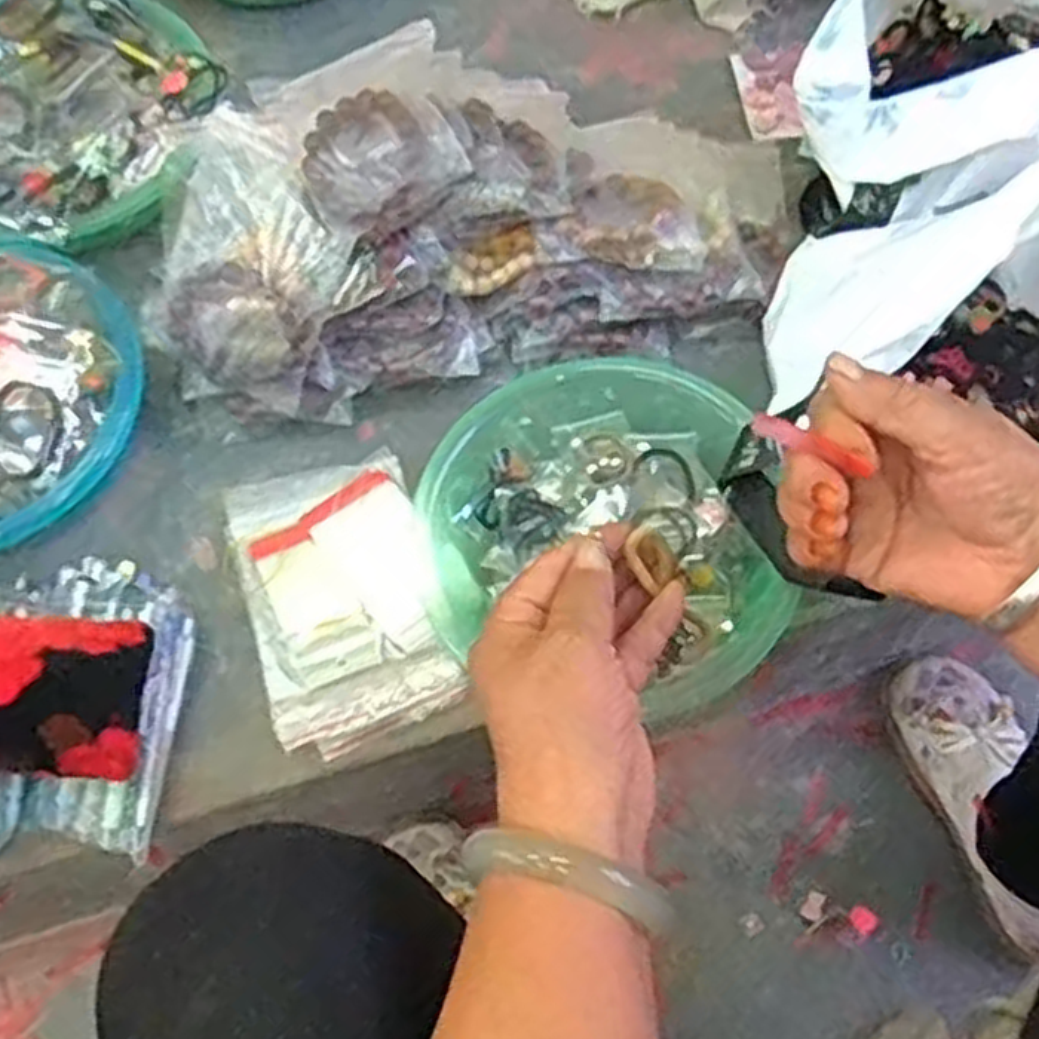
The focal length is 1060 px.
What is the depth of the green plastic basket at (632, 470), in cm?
67.8
